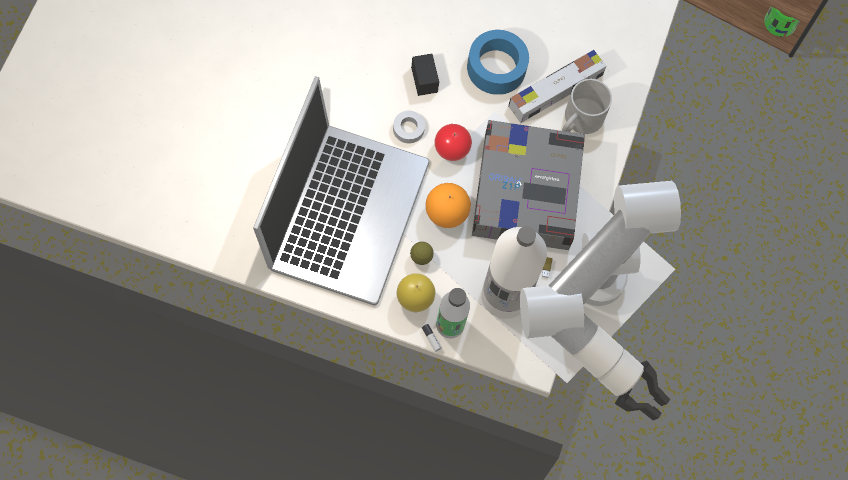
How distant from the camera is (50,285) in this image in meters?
2.104

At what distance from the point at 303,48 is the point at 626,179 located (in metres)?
1.097

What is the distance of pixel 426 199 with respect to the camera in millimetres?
2661

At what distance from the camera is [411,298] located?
2579mm

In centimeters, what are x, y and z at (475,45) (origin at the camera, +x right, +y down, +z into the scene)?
(9.8, -37.0, 277.7)

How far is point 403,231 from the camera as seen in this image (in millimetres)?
2674

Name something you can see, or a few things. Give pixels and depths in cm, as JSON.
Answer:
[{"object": "bottle", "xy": [513, 270], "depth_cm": 241.4}, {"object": "laptop", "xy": [337, 206], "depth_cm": 268.1}]

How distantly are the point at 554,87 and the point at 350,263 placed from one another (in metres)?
0.519

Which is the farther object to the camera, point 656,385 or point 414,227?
point 414,227

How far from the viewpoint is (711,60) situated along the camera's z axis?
372.7 centimetres

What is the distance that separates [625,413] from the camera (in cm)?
338.4

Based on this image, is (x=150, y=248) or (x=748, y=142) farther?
(x=748, y=142)

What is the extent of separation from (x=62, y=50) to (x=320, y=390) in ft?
3.367

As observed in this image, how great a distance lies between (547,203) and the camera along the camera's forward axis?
2655 millimetres

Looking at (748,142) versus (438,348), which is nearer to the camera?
(438,348)

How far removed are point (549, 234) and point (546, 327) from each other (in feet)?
1.410

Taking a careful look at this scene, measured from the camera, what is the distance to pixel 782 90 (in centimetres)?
370.9

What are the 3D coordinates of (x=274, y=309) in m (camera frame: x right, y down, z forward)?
(-0.351, 0.163, 3.421)
